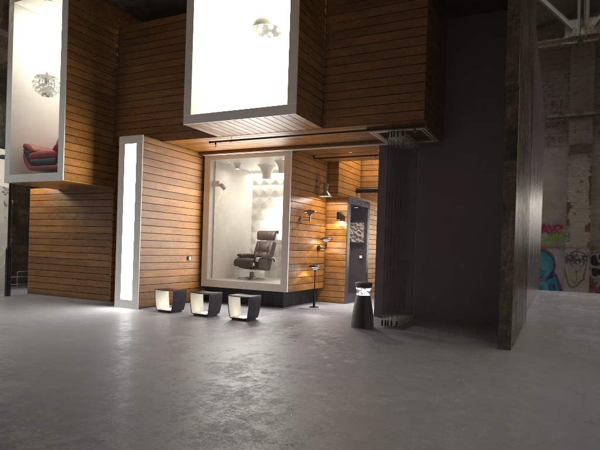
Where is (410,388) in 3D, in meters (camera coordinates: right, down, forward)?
(0.95, 1.18, 4.45)

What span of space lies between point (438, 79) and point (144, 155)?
5158 mm

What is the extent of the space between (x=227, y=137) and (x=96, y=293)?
4119 mm

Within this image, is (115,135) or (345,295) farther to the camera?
(345,295)

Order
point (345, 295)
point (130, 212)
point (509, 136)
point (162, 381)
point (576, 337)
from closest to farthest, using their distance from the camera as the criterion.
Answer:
1. point (162, 381)
2. point (509, 136)
3. point (576, 337)
4. point (130, 212)
5. point (345, 295)

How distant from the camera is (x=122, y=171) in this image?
9.38m

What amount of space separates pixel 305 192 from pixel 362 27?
3477 mm

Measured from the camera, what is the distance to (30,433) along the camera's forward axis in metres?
3.13

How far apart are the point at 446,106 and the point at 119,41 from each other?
634 cm

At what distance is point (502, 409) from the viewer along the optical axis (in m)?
3.93

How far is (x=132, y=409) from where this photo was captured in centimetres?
364

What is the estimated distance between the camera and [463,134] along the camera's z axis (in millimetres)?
8563

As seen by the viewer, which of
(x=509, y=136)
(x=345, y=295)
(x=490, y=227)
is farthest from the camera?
(x=345, y=295)

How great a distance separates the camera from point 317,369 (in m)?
5.04

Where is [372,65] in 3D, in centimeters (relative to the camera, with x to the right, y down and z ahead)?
(110, -278, 779)

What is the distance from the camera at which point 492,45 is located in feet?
27.5

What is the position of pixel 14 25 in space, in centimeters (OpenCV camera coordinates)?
(-536, -423, 974)

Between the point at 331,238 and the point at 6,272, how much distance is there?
22.1 feet

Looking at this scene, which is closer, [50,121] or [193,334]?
[193,334]

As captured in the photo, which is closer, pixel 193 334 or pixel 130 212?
pixel 193 334

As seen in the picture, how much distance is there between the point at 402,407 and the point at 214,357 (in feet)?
7.47

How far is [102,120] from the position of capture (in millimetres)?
9829

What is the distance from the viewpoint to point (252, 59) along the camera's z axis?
9.66 metres
